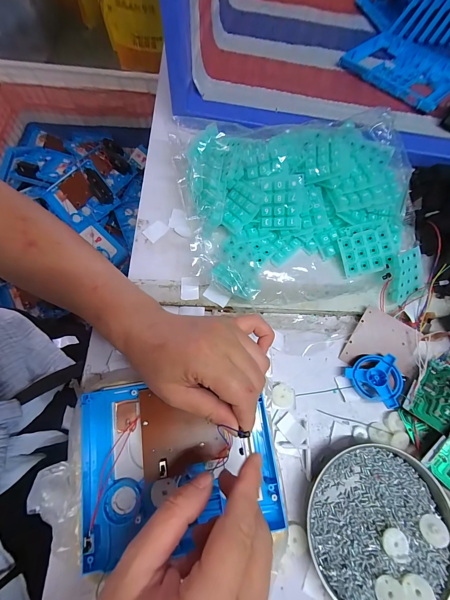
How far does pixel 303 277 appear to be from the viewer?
33.0 cm

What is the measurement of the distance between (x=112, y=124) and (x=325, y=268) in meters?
0.98

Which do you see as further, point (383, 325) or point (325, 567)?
point (383, 325)

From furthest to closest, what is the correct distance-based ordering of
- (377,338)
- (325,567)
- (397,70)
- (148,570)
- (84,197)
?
(84,197) → (397,70) → (377,338) → (325,567) → (148,570)

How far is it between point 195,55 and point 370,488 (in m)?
0.57

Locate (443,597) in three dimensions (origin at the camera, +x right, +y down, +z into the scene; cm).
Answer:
(18.7, 25.5, 22.7)

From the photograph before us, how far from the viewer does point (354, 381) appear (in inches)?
11.53

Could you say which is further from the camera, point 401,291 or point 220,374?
point 401,291

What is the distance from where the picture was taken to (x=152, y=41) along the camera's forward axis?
114.2 centimetres

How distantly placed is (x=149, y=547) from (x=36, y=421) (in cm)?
25.1

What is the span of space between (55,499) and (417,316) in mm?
406

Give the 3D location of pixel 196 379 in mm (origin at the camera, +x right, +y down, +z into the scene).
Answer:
(-20, 56, 187)

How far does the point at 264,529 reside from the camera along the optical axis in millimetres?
158

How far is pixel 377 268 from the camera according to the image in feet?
1.05

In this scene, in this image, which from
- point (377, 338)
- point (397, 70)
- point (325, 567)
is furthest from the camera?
point (397, 70)

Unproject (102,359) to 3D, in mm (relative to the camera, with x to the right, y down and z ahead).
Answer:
(-135, 66, 294)

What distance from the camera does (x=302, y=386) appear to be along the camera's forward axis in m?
0.30

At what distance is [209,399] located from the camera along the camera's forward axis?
20.3 centimetres

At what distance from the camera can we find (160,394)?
0.20 metres

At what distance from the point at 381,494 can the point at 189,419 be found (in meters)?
0.21

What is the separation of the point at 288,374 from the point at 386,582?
0.620 feet

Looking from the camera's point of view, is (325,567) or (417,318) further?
(417,318)

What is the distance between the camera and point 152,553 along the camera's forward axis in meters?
0.14
